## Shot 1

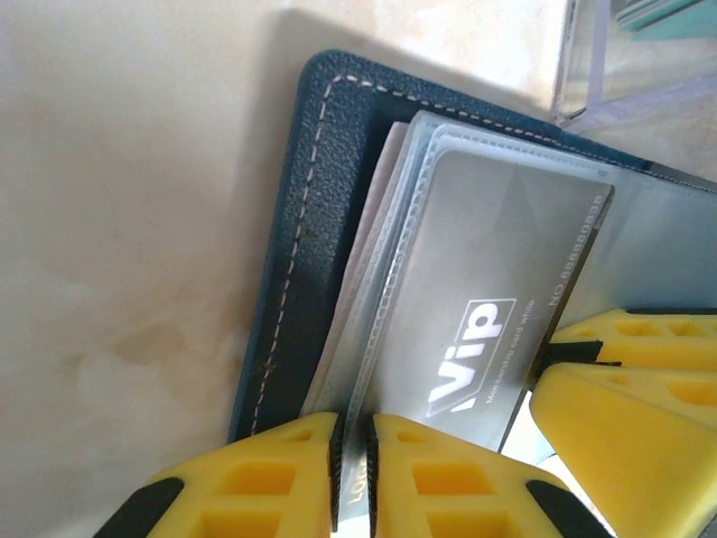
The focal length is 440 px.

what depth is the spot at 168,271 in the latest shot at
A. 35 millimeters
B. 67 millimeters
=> B
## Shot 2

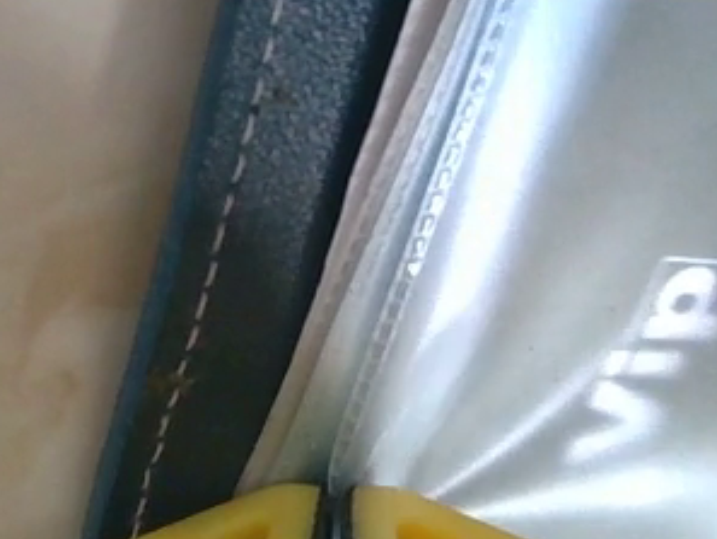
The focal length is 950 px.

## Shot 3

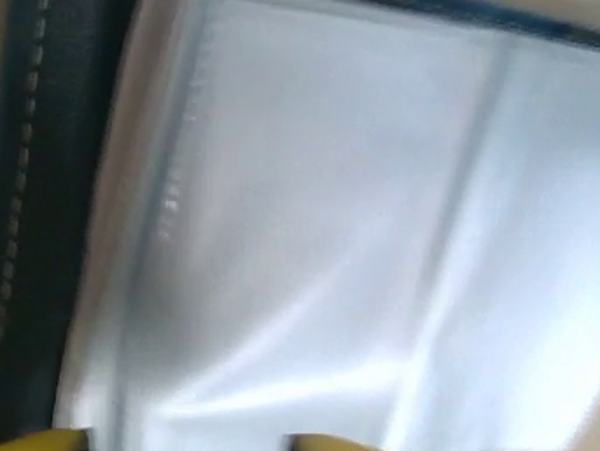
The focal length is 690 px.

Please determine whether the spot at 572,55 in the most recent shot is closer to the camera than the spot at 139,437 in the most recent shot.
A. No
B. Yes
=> A
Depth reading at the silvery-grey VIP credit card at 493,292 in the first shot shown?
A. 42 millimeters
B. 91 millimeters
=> B
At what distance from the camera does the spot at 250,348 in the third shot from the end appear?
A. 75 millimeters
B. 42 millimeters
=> A
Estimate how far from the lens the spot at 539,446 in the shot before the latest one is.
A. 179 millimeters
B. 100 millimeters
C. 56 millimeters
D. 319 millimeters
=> B
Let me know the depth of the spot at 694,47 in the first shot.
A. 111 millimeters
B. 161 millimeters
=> A
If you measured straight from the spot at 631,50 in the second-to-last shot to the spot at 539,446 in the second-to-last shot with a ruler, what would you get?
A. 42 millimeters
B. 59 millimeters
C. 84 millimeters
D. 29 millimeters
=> A
